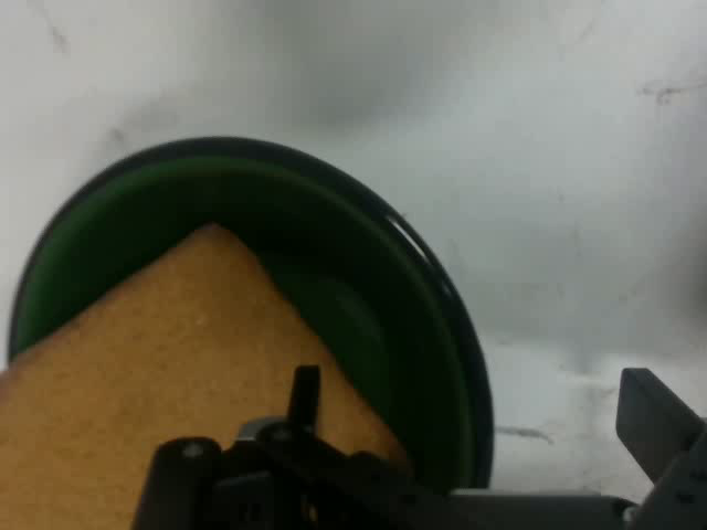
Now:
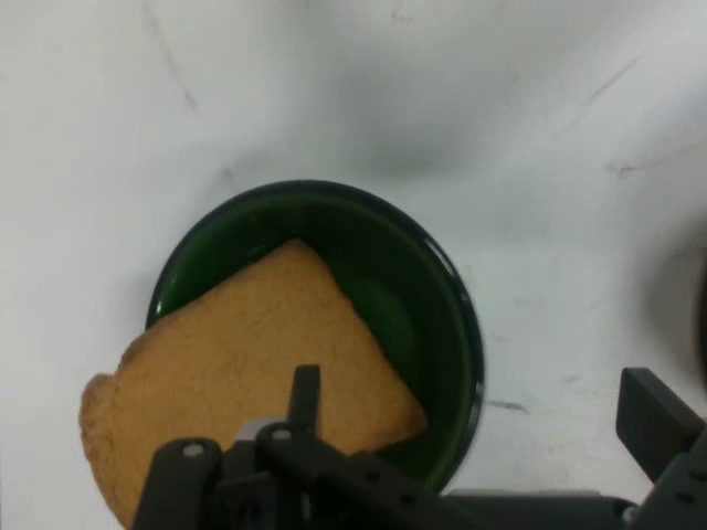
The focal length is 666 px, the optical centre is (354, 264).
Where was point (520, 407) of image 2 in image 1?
[539, 435]
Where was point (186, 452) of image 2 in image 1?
on the gripper
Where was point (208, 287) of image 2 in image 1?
[89, 302]
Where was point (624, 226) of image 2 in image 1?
[671, 176]
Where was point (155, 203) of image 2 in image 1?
[28, 186]
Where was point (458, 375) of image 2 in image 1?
[454, 411]
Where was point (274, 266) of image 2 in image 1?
[181, 265]
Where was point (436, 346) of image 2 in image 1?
[419, 362]
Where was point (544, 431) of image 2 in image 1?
[571, 462]
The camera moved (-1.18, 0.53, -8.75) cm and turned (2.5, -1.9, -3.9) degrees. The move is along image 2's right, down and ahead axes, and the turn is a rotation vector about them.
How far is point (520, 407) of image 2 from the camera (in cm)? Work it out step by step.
In image 1: (539, 435)
Lens distortion: small
Without the rotation = (539, 435) rotated by (-2.5, 1.9, 3.9) degrees = (552, 481)
Parallax in y = 481 − 407 = 74 px
Pixels from centre = 481 − 264 = 217 px
Depth = (focal length × move down − pixels from centre × move ahead) ÷ parallax = (666 × 0.53 − 217 × (-8.75)) ÷ 74 = (352.98 − (-1898.75)) ÷ 74 = 2251.73 ÷ 74 = 30.4 cm
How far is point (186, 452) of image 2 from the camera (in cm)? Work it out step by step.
In image 1: it moves with the camera, so can't triangulate
Estimated depth ≈ 12.2 cm
